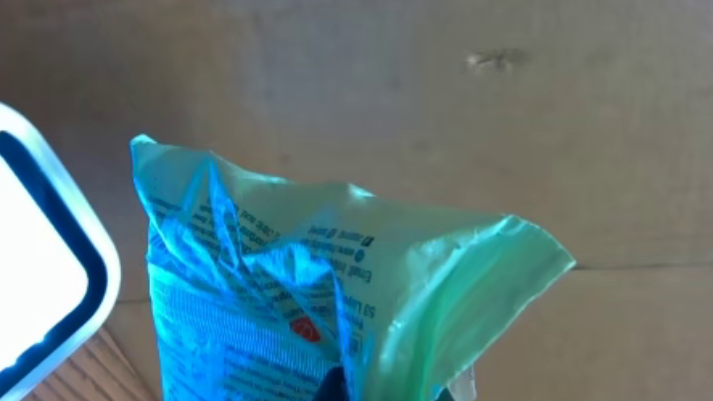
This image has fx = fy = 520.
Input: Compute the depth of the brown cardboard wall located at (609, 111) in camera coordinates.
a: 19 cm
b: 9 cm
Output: a
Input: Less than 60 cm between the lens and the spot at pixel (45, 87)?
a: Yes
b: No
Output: a
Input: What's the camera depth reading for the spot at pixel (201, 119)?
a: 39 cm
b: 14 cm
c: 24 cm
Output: c
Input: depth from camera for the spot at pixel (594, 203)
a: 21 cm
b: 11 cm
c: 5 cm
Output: a
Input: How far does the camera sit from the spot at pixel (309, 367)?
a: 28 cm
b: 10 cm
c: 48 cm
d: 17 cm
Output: b
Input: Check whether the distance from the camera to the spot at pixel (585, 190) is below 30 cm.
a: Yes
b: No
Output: a
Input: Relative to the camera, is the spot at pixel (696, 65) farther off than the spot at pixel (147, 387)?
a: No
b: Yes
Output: a
